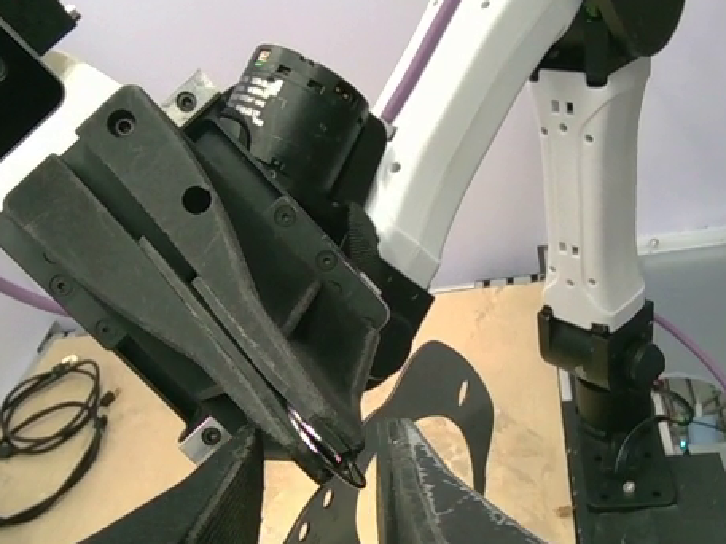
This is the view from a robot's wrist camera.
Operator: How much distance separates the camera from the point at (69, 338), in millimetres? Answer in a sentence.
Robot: As far as I can tell, the point at (69, 338) is 1000 millimeters from the camera.
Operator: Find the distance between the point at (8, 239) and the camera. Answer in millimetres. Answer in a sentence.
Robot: From where the picture was taken, the point at (8, 239) is about 191 millimeters away.
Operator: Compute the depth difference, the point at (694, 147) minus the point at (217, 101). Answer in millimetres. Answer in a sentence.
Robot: In this image, the point at (694, 147) is behind the point at (217, 101) by roughly 551 millimeters.
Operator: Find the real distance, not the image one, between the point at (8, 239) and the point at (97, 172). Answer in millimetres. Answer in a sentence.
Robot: The straight-line distance between the point at (8, 239) and the point at (97, 172) is 33 millimeters.
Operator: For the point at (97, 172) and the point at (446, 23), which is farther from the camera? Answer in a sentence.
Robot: Out of the point at (97, 172) and the point at (446, 23), the one further from the camera is the point at (446, 23).
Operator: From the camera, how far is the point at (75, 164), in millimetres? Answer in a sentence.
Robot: The point at (75, 164) has a depth from the camera of 187 millimeters.
